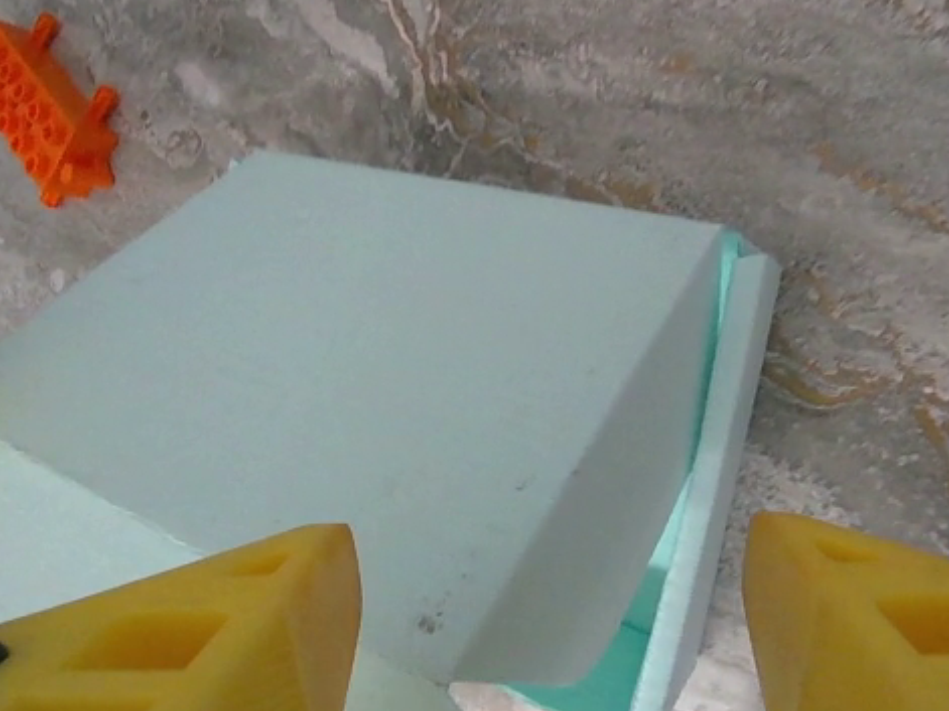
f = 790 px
Question: Tell the distance of the fingers tips to the orange block near [37, 111].
Answer: ~32.4 cm

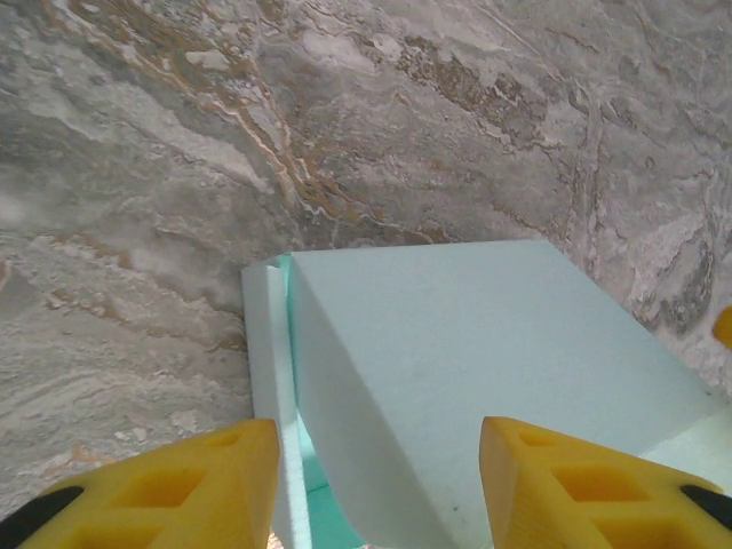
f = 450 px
Question: Tell the distance of the fingers tips to the paper box near [480, 343].
Answer: ~7.0 cm

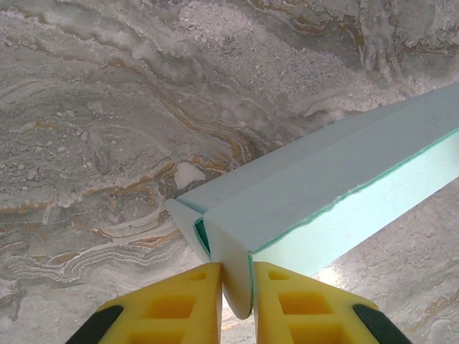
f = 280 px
Question: Tell the distance of the fingers tips to the pale aqua-blue thin-card paper box near [323, 193].
Answer: ~4.4 cm

